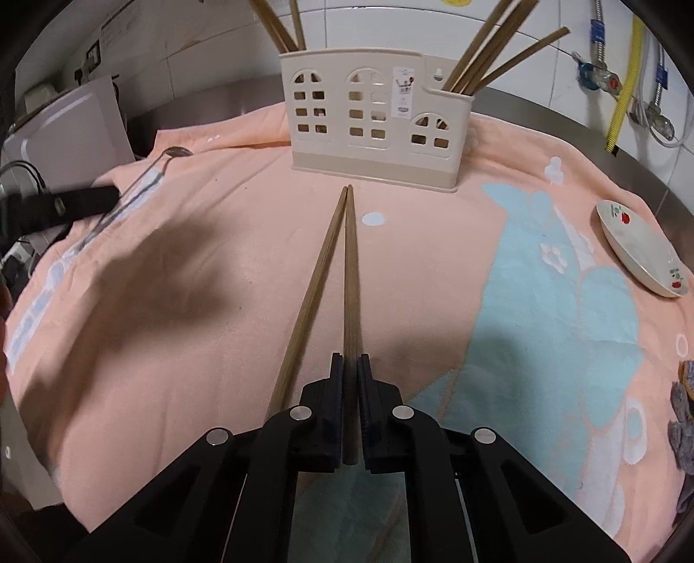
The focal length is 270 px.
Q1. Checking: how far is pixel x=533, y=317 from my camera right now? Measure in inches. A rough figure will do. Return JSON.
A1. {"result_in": 6}

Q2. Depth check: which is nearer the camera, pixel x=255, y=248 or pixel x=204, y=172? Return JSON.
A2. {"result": "pixel x=255, y=248"}

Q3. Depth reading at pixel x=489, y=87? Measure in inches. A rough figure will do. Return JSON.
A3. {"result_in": 10}

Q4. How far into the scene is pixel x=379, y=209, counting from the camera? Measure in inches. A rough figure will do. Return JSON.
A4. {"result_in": 9}

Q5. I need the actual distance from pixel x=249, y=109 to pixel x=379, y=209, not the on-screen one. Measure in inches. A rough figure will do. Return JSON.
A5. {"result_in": 12}

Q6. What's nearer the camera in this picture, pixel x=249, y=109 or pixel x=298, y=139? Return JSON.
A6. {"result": "pixel x=298, y=139"}

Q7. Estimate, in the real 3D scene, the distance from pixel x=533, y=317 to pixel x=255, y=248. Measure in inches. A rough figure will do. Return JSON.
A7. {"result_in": 8}

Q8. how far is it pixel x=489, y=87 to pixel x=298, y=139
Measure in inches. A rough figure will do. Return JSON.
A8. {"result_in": 11}

